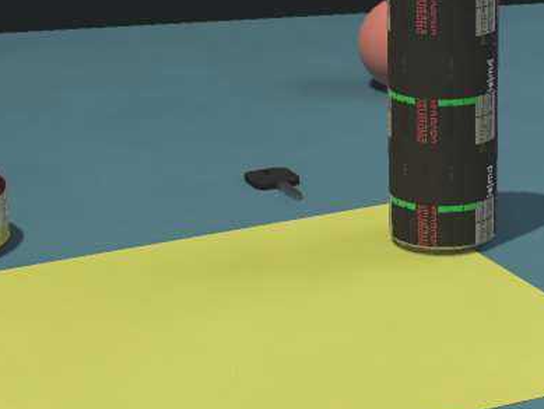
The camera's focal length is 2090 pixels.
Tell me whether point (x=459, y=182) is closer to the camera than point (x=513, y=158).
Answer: yes
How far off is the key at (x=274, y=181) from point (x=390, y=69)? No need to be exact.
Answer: 6 in
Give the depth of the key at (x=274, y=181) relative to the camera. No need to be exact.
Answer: 44 in
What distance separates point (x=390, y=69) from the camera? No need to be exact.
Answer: 39 in
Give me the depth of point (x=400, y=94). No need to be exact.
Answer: 39 in
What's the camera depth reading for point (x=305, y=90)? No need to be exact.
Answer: 51 in
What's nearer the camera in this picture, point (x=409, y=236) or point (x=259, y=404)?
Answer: point (x=259, y=404)
